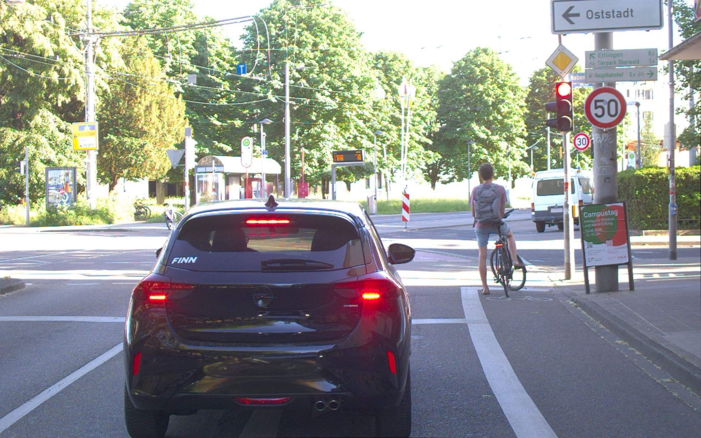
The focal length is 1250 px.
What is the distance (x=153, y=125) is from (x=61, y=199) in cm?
875

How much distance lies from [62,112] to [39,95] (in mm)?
1352

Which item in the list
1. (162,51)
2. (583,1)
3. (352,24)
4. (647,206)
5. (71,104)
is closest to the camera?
(583,1)

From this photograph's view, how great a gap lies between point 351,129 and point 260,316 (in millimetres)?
72875

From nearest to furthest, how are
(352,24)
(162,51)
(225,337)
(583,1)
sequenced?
(225,337)
(583,1)
(162,51)
(352,24)

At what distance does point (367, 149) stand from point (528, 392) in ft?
223

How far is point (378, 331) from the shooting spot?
7.04 meters

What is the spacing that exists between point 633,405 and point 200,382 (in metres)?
3.39

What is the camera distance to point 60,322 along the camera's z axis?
1407cm

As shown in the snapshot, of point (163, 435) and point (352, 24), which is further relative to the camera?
point (352, 24)

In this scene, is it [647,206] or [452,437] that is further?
[647,206]

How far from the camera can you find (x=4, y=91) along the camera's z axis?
61.2 metres

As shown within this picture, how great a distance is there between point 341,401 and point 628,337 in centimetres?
639

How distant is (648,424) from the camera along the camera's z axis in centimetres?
817

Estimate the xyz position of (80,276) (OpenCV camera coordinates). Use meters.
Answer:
(-4.51, 1.04, 21.04)

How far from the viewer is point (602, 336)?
13.0m

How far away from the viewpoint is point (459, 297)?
1742 cm

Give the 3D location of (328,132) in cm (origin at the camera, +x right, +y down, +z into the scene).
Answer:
(-120, -493, 7597)

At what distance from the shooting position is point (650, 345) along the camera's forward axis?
11.4 meters

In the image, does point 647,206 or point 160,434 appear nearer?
point 160,434

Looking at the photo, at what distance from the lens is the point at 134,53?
208ft

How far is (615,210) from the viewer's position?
38727mm

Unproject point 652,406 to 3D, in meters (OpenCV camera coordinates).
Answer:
(2.15, 1.35, 8.83)
